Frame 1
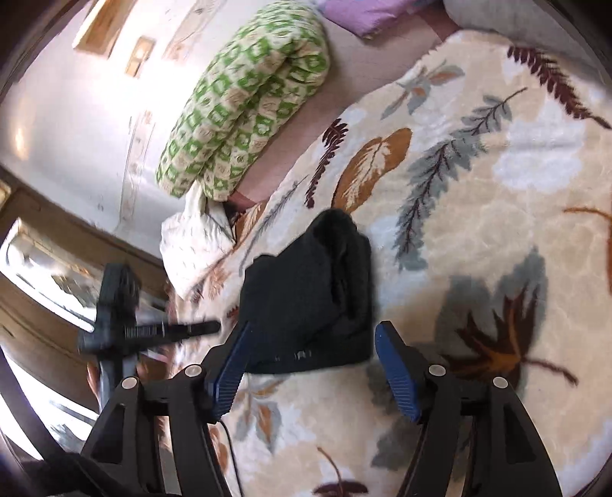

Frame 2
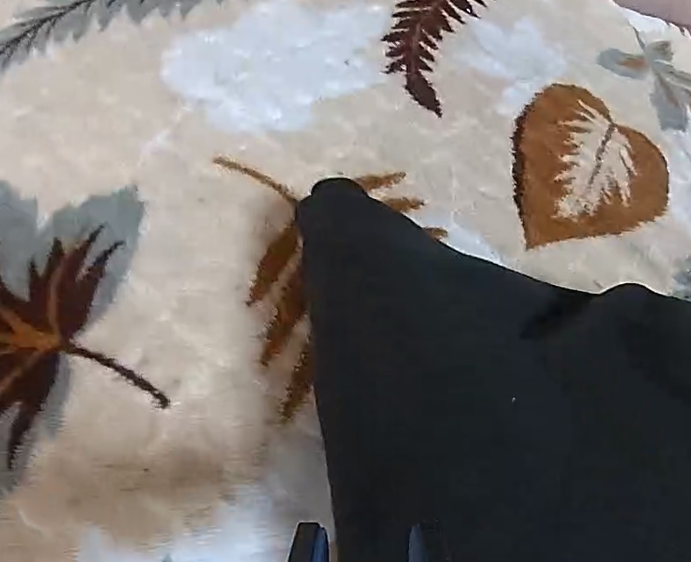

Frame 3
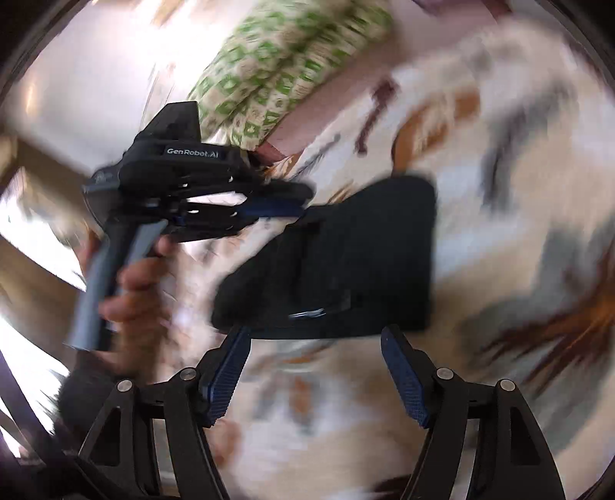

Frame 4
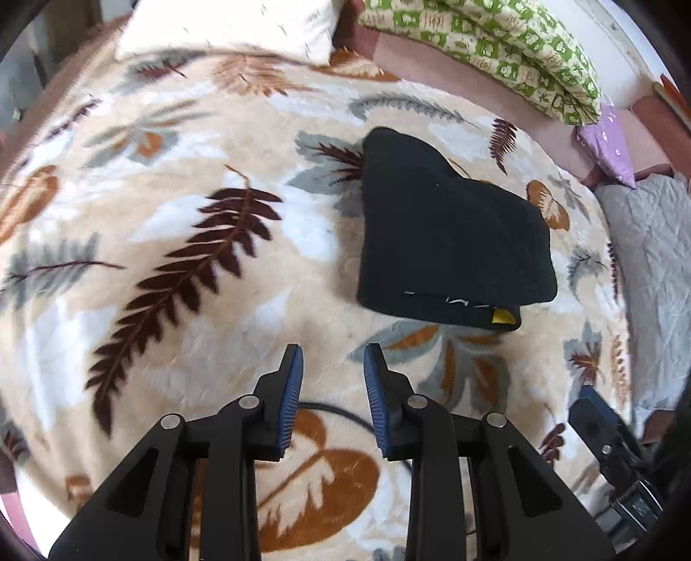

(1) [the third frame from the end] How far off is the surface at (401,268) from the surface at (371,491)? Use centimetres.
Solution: About 7.6cm
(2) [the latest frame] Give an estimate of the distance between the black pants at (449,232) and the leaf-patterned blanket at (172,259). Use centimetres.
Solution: About 19.2cm
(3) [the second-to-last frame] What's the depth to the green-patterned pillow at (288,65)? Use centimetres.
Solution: About 31.5cm
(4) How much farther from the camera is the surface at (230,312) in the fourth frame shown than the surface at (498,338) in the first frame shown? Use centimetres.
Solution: 6.1cm
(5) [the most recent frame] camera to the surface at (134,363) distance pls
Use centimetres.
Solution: About 13.1cm
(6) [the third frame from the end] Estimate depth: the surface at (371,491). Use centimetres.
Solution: About 15.8cm
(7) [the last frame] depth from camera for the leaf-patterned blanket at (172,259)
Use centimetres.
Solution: About 16.6cm
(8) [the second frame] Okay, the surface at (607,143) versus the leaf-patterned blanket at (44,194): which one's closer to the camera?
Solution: The leaf-patterned blanket at (44,194)
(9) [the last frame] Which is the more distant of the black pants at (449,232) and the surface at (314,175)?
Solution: The surface at (314,175)
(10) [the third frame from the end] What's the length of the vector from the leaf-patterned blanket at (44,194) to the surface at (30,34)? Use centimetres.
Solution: About 10.8cm
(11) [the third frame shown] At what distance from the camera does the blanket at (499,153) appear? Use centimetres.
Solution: About 14.6cm
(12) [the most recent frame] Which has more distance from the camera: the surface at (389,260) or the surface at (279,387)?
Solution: The surface at (389,260)
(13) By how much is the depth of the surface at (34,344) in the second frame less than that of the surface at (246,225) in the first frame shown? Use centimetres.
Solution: 44.1cm
